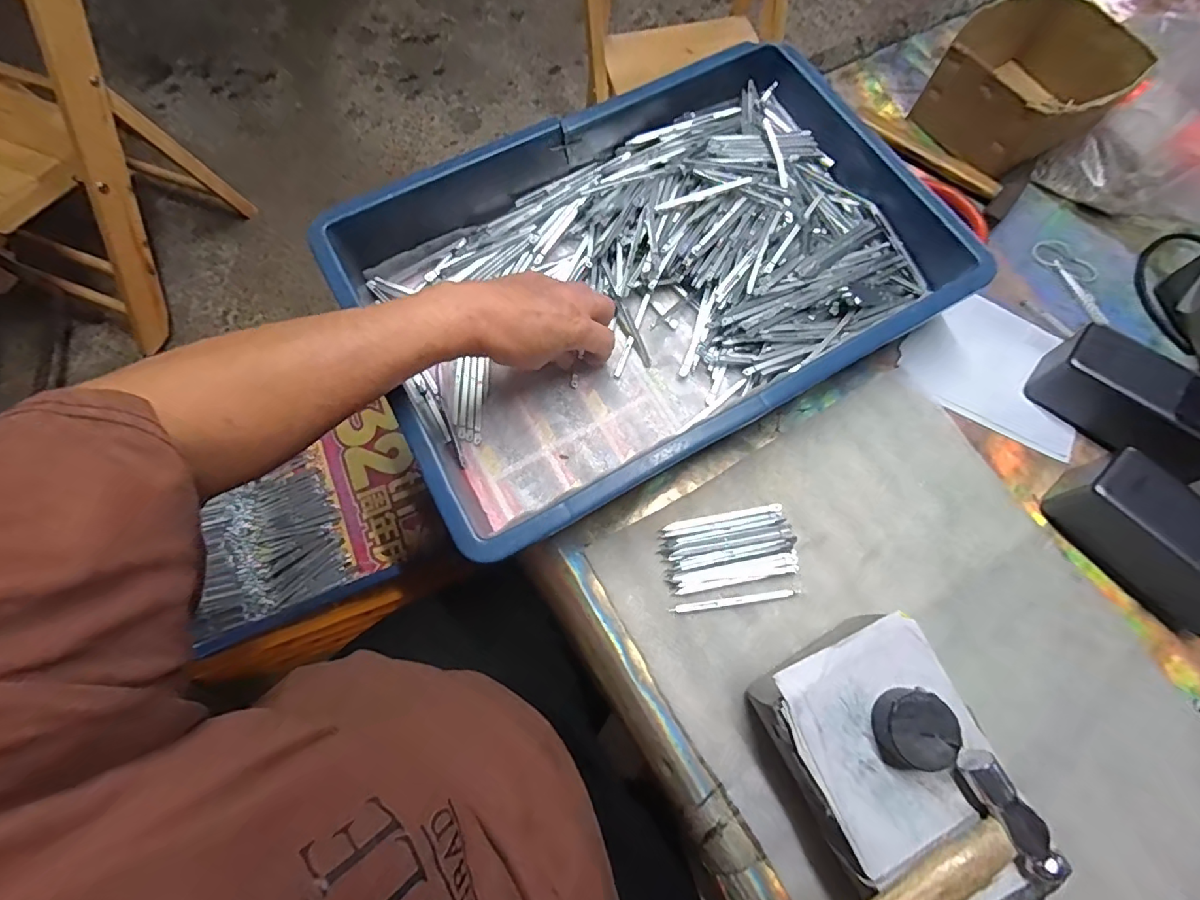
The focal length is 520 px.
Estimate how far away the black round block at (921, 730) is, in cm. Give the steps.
Opposite edges: (871, 728), (961, 729)
Actual span ≈ 4.9 cm
Apparent span = sqrt((961 - 871)^2 + (729 - 728)^2) = 90 px
Distance = focal length * actual span / apparent span = 520 * 4.9 / 90 = 28.3 cm
